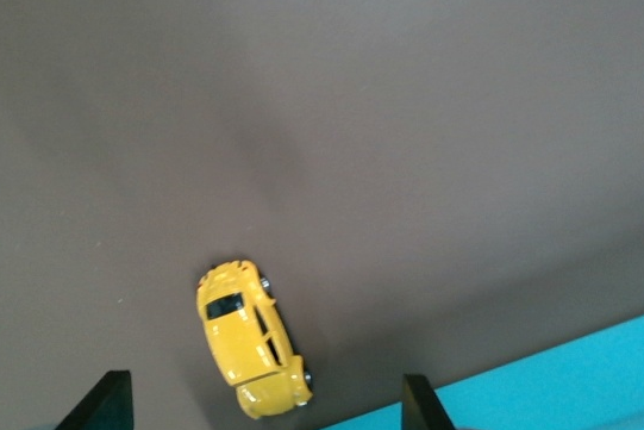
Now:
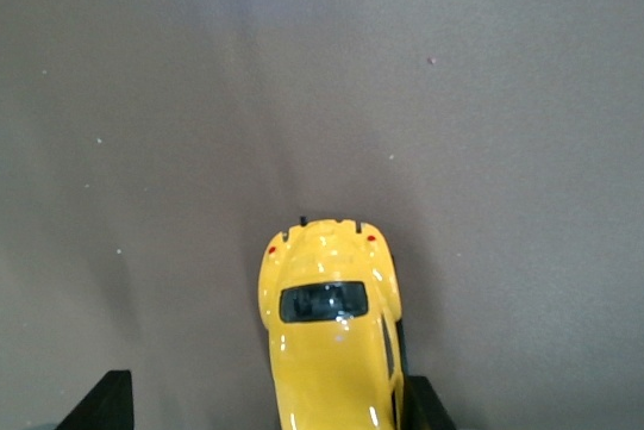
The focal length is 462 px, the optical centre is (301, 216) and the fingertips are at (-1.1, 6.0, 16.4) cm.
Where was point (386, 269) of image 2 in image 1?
[255, 281]
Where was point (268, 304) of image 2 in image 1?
[201, 312]
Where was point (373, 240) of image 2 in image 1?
[246, 268]
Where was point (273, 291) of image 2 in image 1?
[202, 306]
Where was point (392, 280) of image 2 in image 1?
[259, 286]
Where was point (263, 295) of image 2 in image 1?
[199, 308]
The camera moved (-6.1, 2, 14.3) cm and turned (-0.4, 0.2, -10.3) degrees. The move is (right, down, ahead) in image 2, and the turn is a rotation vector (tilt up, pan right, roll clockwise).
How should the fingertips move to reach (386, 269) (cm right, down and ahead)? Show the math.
Same point in image 1: (255, 281)
Lens distortion: small
Corrected for the turn = (255, 281) rotated by (0.4, -0.2, 10.3) degrees = (243, 268)
Shift in x = 243 − 386 = -143 px
Pixels from centre = 243 − 301 = -58 px
Depth = (focal length × move right − pixels from centre × move ahead) ÷ shift = (462 × (-6.1) − (-58) × 14.3) ÷ (-143) = (-2818.2 − (-829.4)) ÷ (-143) = -1988.8 ÷ (-143) = 13.9 cm
Right of the camera = (x − centre x) × depth ÷ focal length = (386 − 301) × 13.9 ÷ 462 = 2.6 cm
Down from the camera = (y − centre y) × depth ÷ focal length = (269 − 216) × 13.9 ÷ 462 = 1.6 cm
From the fingertips = (right, down, depth) − fingertips = (2.6, 1.6, 13.9) − (-1.1, 6.0, 16.4) = (3.7, -4.4, -2.5) cm
Between the fingers? no
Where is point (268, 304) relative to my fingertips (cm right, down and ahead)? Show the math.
Same point in image 1: (201, 312)
Lens distortion: small
Corrected for the turn = (201, 312) rotated by (0.4, -0.2, 10.3) degrees = (184, 289)
Shift in x = 184 − 268 = -84 px
Pixels from centre = 184 − 301 = -117 px
Depth = (focal length × move right − pixels from centre × move ahead) ÷ shift = (462 × (-6.1) − (-117) × 14.3) ÷ (-84) = (-2818.2 − (-1673.1)) ÷ (-84) = -1145.1 ÷ (-84) = 13.6 cm
Right of the camera = (x − centre x) × depth ÷ focal length = (268 − 301) × 13.6 ÷ 462 = -1.0 cm
Down from the camera = (y − centre y) × depth ÷ focal length = (304 − 216) × 13.6 ÷ 462 = 2.6 cm
From the fingertips = (right, down, depth) − fingertips = (-1.0, 2.6, 13.6) − (-1.1, 6.0, 16.4) = (0.1, -3.4, -2.8) cm
Between the fingers? no
